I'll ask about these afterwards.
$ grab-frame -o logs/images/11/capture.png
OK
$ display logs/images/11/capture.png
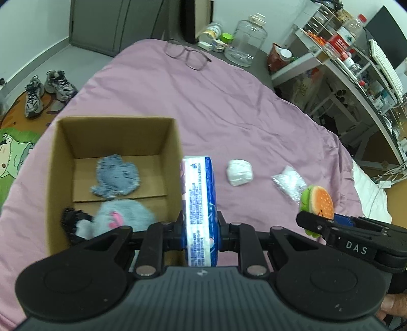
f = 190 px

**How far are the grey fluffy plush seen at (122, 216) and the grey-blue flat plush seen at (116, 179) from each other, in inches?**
2.7 in.

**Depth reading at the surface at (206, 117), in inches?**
15.2 in.

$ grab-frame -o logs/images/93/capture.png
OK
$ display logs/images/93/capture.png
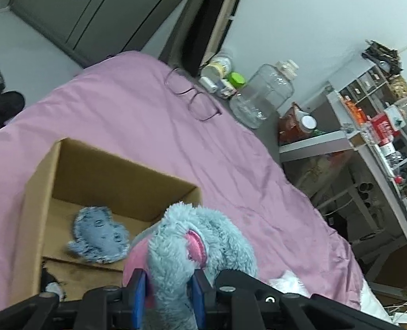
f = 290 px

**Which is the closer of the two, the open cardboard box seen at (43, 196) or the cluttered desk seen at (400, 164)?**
The open cardboard box.

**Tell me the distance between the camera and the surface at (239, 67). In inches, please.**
43.6 in.

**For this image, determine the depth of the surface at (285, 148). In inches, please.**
36.4 in.

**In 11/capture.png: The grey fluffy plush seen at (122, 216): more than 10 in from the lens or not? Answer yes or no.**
No.

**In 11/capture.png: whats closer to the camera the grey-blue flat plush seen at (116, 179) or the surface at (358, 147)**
The grey-blue flat plush seen at (116, 179).

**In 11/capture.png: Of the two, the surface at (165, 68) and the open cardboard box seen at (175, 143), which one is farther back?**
The surface at (165, 68).

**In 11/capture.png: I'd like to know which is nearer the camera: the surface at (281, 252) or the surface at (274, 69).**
The surface at (281, 252).

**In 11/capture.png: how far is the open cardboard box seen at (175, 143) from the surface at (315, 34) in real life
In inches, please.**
33.9 in.

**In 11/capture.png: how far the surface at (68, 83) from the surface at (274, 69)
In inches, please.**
39.7 in.

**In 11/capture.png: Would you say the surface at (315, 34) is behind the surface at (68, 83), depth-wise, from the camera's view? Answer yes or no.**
No.

